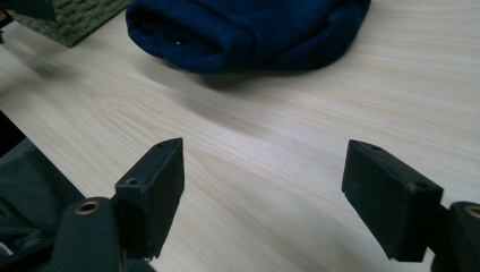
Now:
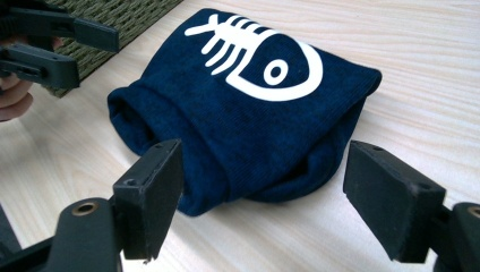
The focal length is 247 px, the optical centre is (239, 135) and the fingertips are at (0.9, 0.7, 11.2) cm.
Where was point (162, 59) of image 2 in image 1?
out of view
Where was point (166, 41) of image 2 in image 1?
out of view
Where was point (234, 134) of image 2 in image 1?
[255, 10]
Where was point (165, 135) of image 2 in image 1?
[188, 18]
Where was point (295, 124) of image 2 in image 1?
out of view
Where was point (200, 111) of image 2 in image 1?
out of view
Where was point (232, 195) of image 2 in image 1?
[259, 48]
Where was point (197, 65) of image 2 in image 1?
out of view
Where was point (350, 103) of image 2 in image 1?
out of view
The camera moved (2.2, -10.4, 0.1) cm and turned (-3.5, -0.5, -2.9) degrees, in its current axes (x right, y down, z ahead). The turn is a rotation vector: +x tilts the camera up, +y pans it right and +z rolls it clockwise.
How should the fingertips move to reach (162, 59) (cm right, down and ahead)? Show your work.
In image 1: out of view, so can't triangulate
Depth by eye ≈ 24.9 cm
Right of the camera = (x - centre x) · depth / focal length = (162 - 239) · 24.9 / 247 = -7.8 cm
Down from the camera = (y - centre y) · depth / focal length = (59 - 135) · 24.9 / 247 = -7.7 cm
From the fingertips = (right, down, depth) - fingertips = (-7.8, -7.7, 24.9) - (0.9, 0.7, 11.2) = (-8.7, -8.4, 13.7) cm
Between the fingers? no
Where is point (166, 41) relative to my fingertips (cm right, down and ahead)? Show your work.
In image 1: out of view, so can't triangulate
Depth by eye ≈ 25.7 cm
Right of the camera = (x - centre x) · depth / focal length = (166 - 239) · 25.7 / 247 = -7.6 cm
Down from the camera = (y - centre y) · depth / focal length = (41 - 135) · 25.7 / 247 = -9.8 cm
From the fingertips = (right, down, depth) - fingertips = (-7.6, -9.8, 25.7) - (0.9, 0.7, 11.2) = (-8.5, -10.5, 14.5) cm
Between the fingers? no
